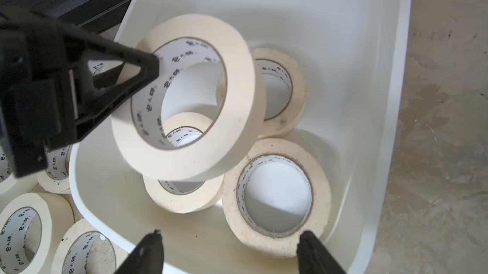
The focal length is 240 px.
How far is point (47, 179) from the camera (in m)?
0.351
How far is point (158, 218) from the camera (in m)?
0.293
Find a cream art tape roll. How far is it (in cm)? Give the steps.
Pixel: (271, 150)
Edge pixels: (240, 239), (315, 160)
Apparent size = sqrt((315 - 240)**2 + (239 - 160)**2) = 109 px
Physical size ~ 11.2 cm
Distance = focal length * physical size / apparent size = 240 * 11.2 / 109 = 24.7 cm
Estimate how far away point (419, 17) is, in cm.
31.0
